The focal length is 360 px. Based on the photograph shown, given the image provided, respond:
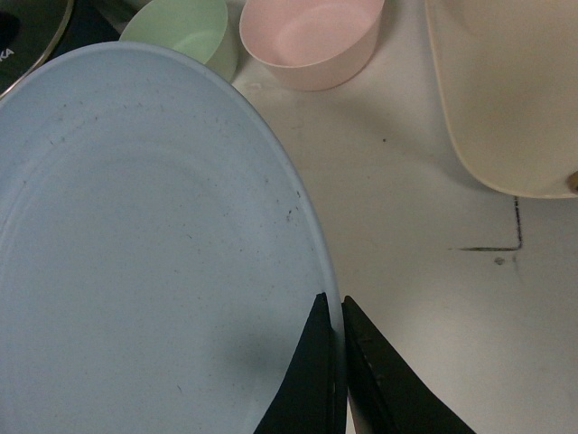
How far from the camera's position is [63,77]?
0.158 meters

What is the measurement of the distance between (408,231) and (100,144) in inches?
7.43

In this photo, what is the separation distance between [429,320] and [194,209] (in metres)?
0.159

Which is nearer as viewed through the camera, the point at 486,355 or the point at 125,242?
the point at 125,242

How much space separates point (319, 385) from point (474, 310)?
18.1 centimetres

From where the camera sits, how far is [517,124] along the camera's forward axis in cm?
23.5

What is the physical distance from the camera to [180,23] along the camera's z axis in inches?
14.11

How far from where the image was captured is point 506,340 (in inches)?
8.05

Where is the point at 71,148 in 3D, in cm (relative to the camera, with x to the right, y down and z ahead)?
(-10.2, -3.4, 16.7)

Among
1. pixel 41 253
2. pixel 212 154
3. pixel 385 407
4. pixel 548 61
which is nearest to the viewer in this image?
pixel 385 407

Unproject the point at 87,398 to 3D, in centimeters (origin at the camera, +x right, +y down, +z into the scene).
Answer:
(-8.3, 7.3, 14.7)

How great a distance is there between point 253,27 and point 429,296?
258 millimetres

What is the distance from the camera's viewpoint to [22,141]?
0.556 ft

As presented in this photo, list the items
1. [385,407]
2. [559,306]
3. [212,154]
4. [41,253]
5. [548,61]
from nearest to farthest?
[385,407] < [212,154] < [41,253] < [559,306] < [548,61]

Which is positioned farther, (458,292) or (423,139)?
(423,139)

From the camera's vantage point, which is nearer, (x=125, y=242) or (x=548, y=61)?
(x=125, y=242)

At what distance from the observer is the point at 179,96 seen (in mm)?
143

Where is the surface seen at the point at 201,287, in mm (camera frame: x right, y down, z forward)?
(-33, 25, 135)

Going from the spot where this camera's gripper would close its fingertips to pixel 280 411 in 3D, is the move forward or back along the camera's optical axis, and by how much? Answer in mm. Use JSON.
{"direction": "back", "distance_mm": 38}

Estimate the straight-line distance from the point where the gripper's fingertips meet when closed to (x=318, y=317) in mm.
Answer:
14

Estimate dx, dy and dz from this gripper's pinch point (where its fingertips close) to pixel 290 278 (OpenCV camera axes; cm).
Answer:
(-0.8, -0.3, 2.1)

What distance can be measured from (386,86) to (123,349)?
0.260m

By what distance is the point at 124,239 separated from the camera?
0.150 m

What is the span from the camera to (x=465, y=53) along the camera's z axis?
0.873ft

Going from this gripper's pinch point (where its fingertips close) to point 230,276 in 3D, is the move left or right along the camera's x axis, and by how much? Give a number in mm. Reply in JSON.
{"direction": "left", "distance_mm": 29}

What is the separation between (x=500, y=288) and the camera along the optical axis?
213 millimetres

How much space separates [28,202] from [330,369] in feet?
0.566
